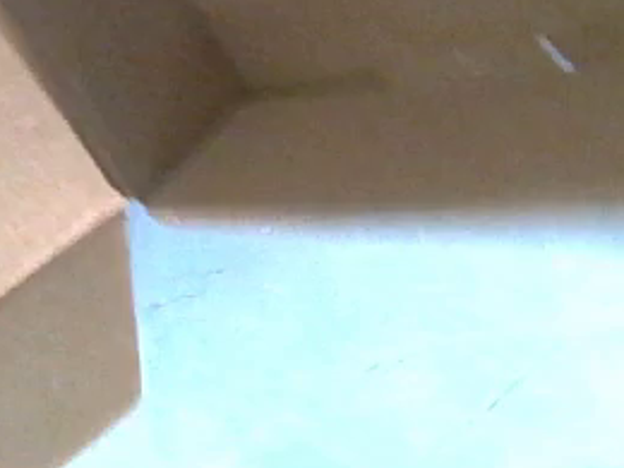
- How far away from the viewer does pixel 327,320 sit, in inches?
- 14 inches
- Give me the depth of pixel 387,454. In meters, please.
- 0.39 meters
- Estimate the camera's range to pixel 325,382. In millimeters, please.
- 381 millimeters
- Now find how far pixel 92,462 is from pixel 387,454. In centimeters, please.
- 22 centimeters
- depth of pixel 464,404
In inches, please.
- 14 inches
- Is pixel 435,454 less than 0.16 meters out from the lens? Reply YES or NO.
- NO
